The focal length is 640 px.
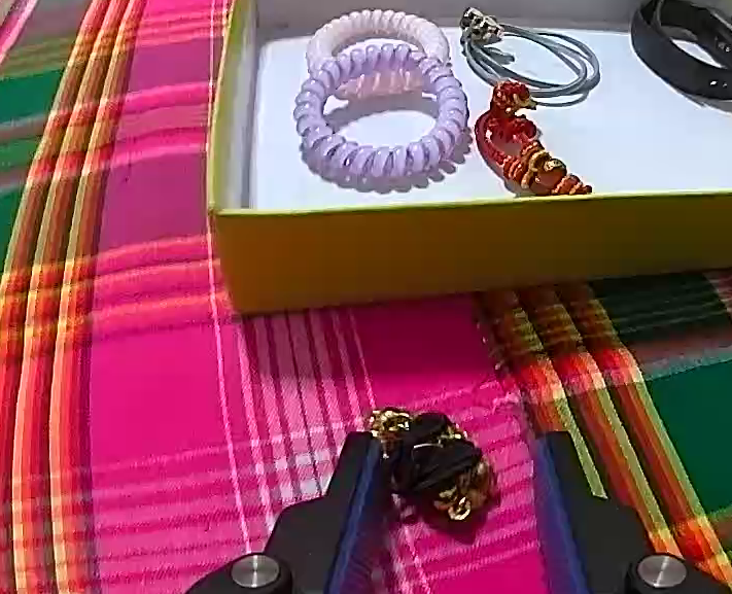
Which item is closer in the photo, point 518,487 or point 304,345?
point 518,487

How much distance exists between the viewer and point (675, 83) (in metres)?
0.215

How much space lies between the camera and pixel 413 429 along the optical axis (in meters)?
0.127

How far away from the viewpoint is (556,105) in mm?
204

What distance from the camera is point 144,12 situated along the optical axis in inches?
9.99

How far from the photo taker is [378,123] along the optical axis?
19.7cm

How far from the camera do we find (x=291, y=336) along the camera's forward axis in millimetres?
149

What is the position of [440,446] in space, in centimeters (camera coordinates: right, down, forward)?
(1.4, 3.0, 12.3)

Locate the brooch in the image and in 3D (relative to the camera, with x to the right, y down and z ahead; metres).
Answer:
(437, 479), at (0.013, 0.036, 0.120)

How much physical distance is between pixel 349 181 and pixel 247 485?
0.299 ft

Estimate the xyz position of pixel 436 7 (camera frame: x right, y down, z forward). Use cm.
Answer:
(2.6, -11.8, 23.8)

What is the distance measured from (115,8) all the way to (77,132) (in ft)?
0.324

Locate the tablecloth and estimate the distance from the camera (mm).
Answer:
(61, 391), 139 mm

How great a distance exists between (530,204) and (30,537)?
131mm

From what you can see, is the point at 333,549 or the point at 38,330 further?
the point at 38,330

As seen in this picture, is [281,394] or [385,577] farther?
[281,394]

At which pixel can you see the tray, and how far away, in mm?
(576, 242), 143 mm

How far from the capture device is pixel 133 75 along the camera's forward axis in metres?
0.220

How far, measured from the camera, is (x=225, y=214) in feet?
0.412

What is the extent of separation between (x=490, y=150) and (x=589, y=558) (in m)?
0.131
